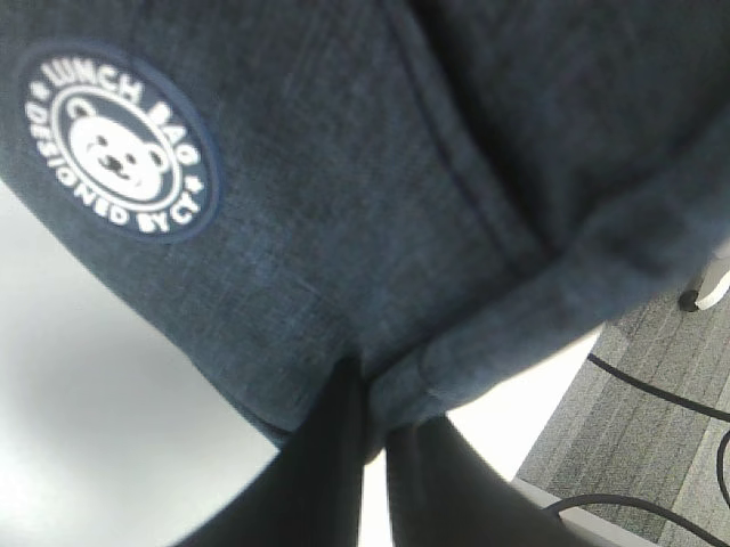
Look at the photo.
does pixel (270, 169) sit further than 7 inches away from the lens
[A] Yes
[B] No
Answer: B
How much distance separates the camera from pixel (586, 396)?
[A] 85.2 inches
[B] 45.2 inches
[C] 24.0 inches
[D] 160.7 inches
Answer: B
Distance of pixel (330, 204) relative to pixel (119, 514)?
[A] 2.0 inches
[B] 8.8 inches
[C] 4.1 inches
Answer: C
Guess how far pixel (154, 528) is from the lens.
[A] 5.9 inches
[B] 12.4 inches
Answer: A
Ranking pixel (330, 204) and pixel (115, 474) by distance from the camera, which comes out farther?
[A] pixel (115, 474)
[B] pixel (330, 204)
Answer: A
From where this photo was taken, how far away is pixel (119, 514)?
[A] 18.0 inches
[B] 5.8 inches
[C] 10.2 inches
Answer: B
From the camera, how far is pixel (386, 279)?
[A] 4.1 inches
[B] 0.9 inches
[C] 1.9 inches
[D] 0.4 inches
Answer: A
Using depth, how far is pixel (154, 528) from pixel (586, 396)?
[A] 280.8 inches
[B] 44.9 inches
[C] 152.4 inches
[D] 82.7 inches
Answer: B
